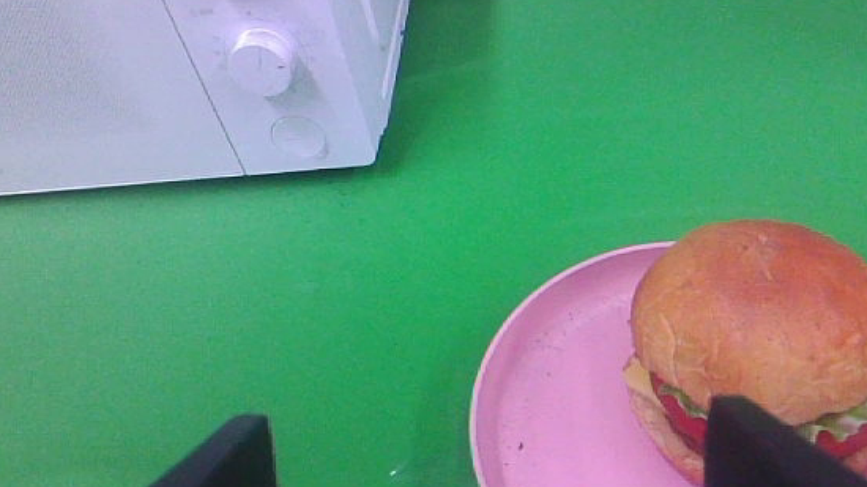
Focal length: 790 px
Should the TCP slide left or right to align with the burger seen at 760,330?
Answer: Right.
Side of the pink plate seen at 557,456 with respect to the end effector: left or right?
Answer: Right.
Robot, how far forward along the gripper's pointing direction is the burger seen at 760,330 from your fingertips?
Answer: 6.5 inches.
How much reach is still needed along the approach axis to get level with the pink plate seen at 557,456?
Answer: 8.7 inches.
